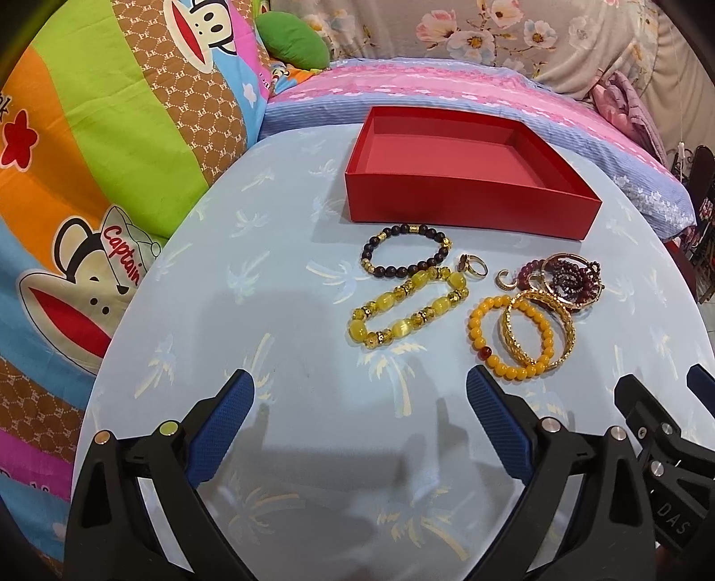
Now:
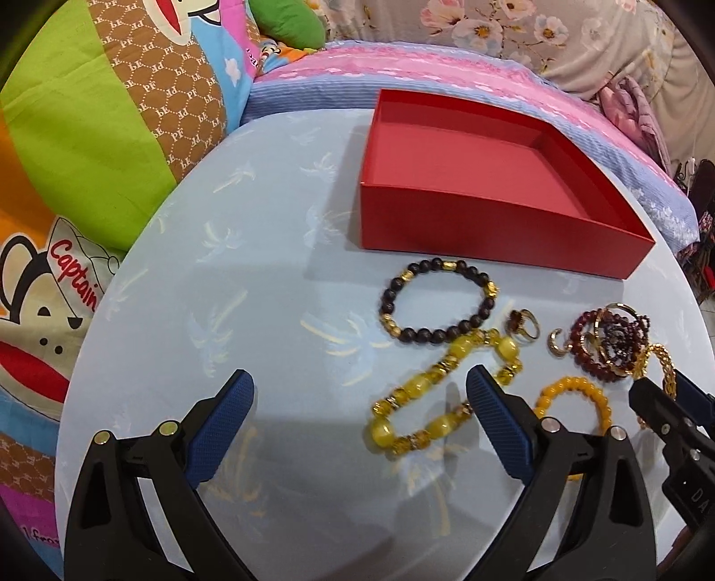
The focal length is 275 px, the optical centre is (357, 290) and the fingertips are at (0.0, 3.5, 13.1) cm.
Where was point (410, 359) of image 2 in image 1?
[381, 286]
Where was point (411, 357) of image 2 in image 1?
[382, 285]
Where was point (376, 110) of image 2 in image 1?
[365, 122]
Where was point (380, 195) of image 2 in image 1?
[360, 180]
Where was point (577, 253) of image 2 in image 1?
[532, 217]
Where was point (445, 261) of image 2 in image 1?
[411, 226]
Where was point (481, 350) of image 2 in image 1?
[436, 282]
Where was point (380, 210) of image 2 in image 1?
[362, 192]
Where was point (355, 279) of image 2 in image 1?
[346, 240]
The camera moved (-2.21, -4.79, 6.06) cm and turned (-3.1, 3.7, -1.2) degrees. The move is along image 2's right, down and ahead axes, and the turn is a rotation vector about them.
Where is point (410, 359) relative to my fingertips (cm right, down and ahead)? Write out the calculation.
Match in image 1: (381, 286)
Lens distortion: small
With the camera's turn undone = (381, 286) rotated by (3.1, -3.7, 1.2) degrees = (363, 271)
Parallax in y = 271 − 359 = -88 px
Pixels from centre = 271 − 290 = -19 px
Depth = (focal length × move down − pixels from centre × move ahead) ÷ parallax = (275 × (-4.79) − (-19) × 6.06) ÷ (-88) = (-1317.25 − (-115.14)) ÷ (-88) = -1202.11 ÷ (-88) = 13.7 cm
Right of the camera = (x − centre x) × depth ÷ focal length = (410 − 357) × 13.7 ÷ 275 = 2.6 cm
Down from the camera = (y − centre y) × depth ÷ focal length = (359 − 290) × 13.7 ÷ 275 = 3.4 cm
From the fingertips = (right, down, depth) − fingertips = (2.6, 3.4, 13.7) − (0.0, 3.5, 13.1) = (2.6, -0.1, 0.6) cm
Would the fingertips close on that exact spot? maybe
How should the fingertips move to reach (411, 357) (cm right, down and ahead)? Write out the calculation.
Match in image 1: (382, 285)
Lens distortion: small
With the camera's turn undone = (382, 285) rotated by (3.1, -3.7, 1.2) degrees = (364, 270)
Parallax in y = 270 − 357 = -87 px
Pixels from centre = 270 − 290 = -20 px
Depth = (focal length × move down − pixels from centre × move ahead) ÷ parallax = (275 × (-4.79) − (-20) × 6.06) ÷ (-87) = (-1317.25 − (-121.2)) ÷ (-87) = -1196.05 ÷ (-87) = 13.7 cm
Right of the camera ≈ 2.8 cm
Down from the camera ≈ 3.5 cm
From the fingertips = (right, down, depth) − fingertips = (2.8, 3.5, 13.7) − (0.0, 3.5, 13.1) = (2.8, 0.0, 0.6) cm
Would the fingertips close on that exact spot? maybe
